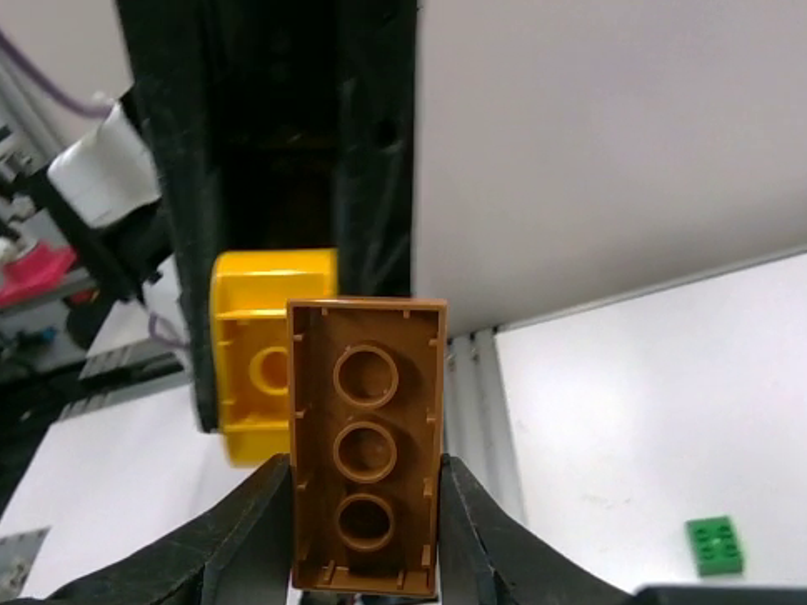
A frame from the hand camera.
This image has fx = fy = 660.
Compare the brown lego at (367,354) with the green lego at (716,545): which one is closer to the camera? The brown lego.
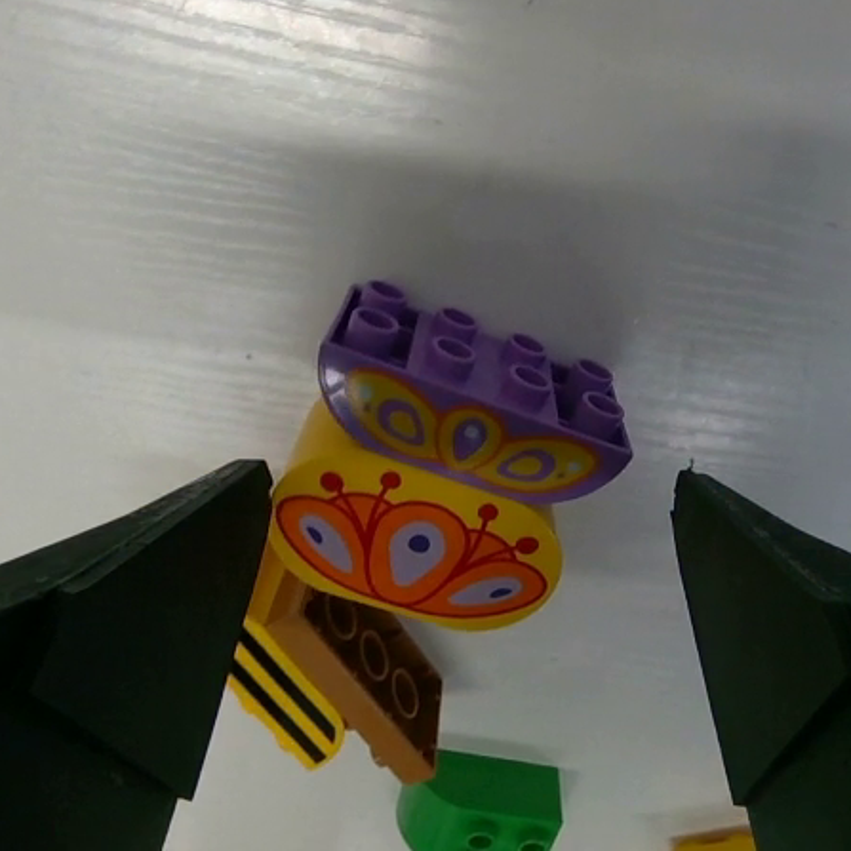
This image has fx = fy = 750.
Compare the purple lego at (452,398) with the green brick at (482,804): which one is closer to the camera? The purple lego.
